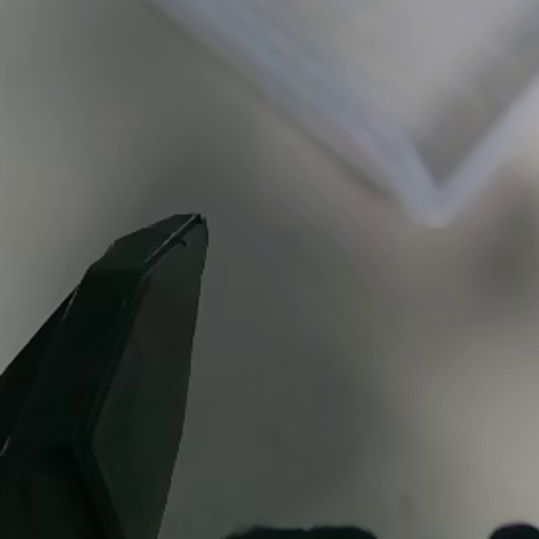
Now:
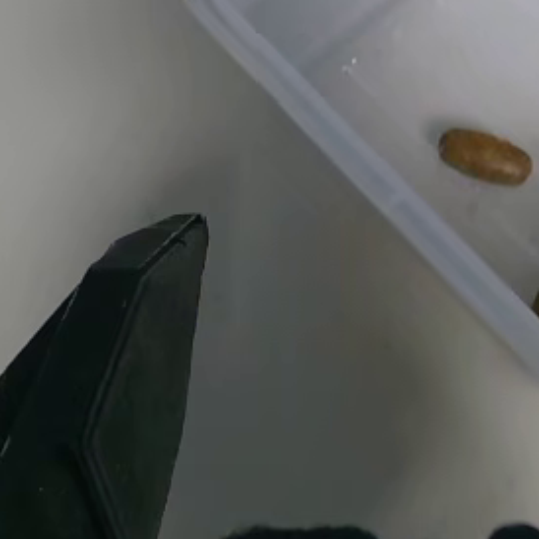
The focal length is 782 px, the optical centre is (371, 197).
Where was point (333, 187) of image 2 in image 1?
[198, 61]
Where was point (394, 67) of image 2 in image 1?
out of view
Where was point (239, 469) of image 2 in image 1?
hidden
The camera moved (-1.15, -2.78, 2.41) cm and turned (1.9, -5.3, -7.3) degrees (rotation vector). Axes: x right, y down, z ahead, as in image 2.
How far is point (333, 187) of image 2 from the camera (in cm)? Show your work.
In image 1: (198, 61)
Lens distortion: small
Corrected for the turn = (198, 61) rotated by (-1.9, 5.3, 7.3) degrees = (290, 73)
Disparity in y = 73 - 187 = -114 px
Pixels from centre = 73 - 197 = -124 px
Depth = (focal length * move down - pixels from centre * move ahead) / disparity = (782 * (-2.78) - (-124) * 2.41) / (-114) = (-2173.96 - (-298.84)) / (-114) = -1875.12 / (-114) = 16.4 cm
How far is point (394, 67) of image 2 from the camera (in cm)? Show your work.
In image 1: out of view, so can't triangulate
Depth: about 17.0 cm
